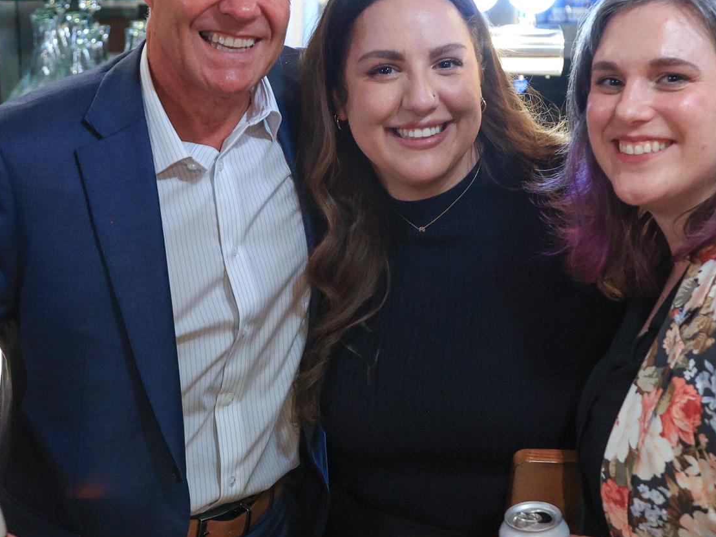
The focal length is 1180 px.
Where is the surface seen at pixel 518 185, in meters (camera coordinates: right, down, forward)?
(0.26, -0.14, 1.93)

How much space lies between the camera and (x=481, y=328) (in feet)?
5.95

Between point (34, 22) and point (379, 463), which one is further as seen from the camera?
point (34, 22)

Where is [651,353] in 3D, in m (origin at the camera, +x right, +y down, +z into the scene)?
(0.36, 0.10, 1.43)

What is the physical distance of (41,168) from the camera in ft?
5.25

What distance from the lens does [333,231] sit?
1.85m

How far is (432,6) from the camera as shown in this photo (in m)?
1.86

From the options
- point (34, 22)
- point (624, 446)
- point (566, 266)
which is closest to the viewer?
point (624, 446)

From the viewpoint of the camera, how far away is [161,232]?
65.7 inches

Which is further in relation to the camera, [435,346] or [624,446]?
[435,346]

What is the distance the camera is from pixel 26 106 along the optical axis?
1.65 metres

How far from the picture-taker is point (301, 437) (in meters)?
1.89

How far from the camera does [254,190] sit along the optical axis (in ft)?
6.01

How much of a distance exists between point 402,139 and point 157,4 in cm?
42

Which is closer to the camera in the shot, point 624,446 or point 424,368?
point 624,446

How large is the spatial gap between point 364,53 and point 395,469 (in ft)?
2.13

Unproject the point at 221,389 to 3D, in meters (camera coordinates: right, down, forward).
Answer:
(-0.20, 0.18, 1.76)

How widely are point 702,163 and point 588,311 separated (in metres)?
0.43

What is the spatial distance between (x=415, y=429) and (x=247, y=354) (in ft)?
0.90

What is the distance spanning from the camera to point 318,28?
1945 millimetres

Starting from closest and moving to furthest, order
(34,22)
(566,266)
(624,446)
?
(624,446), (566,266), (34,22)

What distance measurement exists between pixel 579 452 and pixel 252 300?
1.71ft

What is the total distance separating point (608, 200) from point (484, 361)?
12.4 inches
